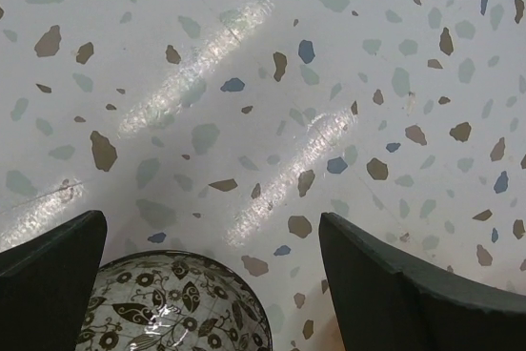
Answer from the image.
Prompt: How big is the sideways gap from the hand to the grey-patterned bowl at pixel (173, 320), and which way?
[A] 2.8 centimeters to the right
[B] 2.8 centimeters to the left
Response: B

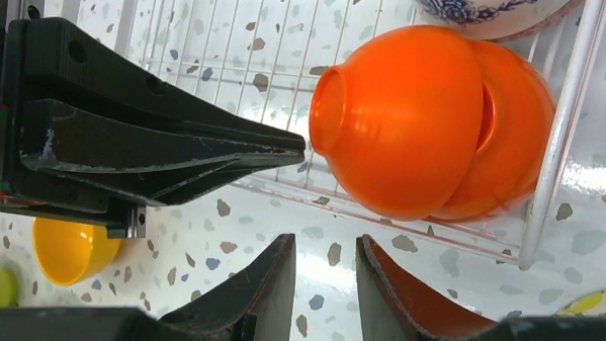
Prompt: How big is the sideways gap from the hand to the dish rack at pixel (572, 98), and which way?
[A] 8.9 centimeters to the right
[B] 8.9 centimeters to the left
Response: A

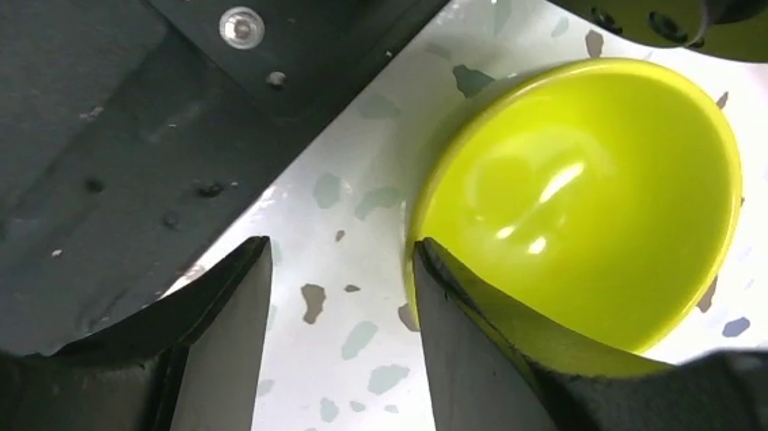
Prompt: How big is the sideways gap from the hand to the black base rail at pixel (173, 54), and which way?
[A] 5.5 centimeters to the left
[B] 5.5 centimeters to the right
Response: A

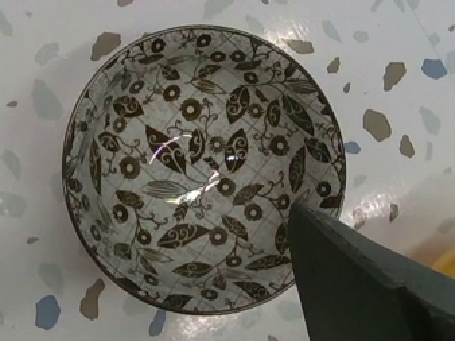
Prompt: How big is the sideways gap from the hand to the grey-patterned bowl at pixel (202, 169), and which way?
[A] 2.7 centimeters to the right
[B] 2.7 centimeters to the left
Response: A

